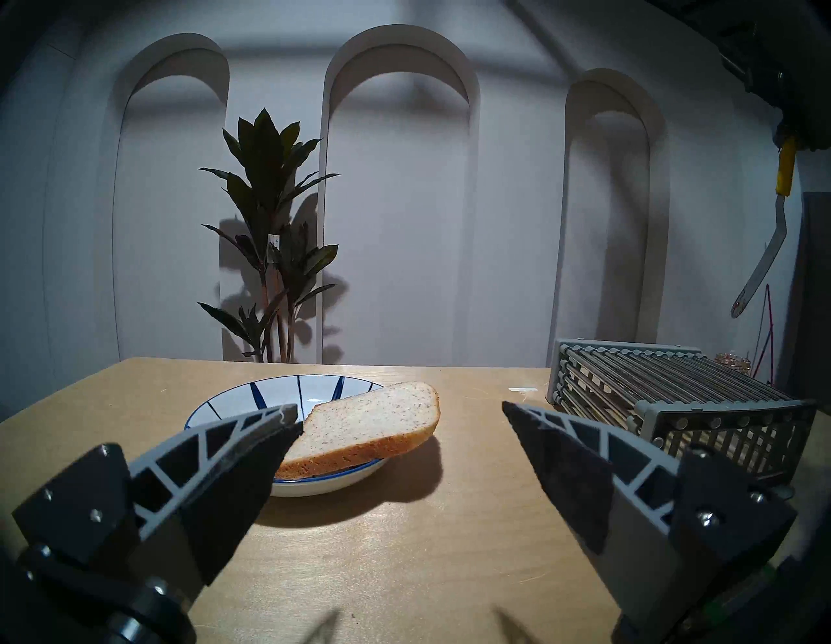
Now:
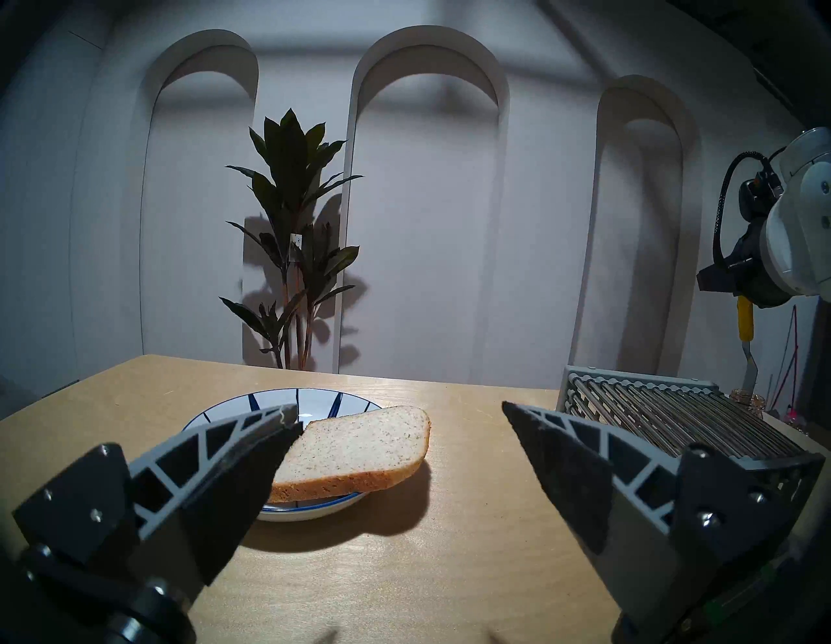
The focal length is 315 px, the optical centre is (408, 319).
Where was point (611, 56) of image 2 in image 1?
[577, 51]
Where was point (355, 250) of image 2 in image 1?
[334, 248]
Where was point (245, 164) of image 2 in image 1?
[219, 166]
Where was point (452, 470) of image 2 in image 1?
[459, 440]
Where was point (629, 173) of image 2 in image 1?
[597, 164]
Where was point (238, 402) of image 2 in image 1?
[242, 389]
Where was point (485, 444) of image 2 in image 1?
[486, 416]
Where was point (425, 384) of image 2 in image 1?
[419, 369]
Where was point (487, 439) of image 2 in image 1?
[487, 412]
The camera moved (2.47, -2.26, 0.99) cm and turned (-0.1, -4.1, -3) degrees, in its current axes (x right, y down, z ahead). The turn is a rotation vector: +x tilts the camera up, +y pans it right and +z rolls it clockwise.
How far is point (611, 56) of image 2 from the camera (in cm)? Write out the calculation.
Match in image 1: (577, 51)
Lens distortion: too large to triangulate
Depth by eye ≈ 141.8 cm
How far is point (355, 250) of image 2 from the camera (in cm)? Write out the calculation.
Match in image 1: (334, 248)
Lens distortion: small
Without the rotation = (334, 248) rotated by (0.1, 4.1, 3) degrees = (361, 245)
Shift in x = 361 - 355 = 6 px, too small to triangulate
Depth by eye ≈ 147.8 cm
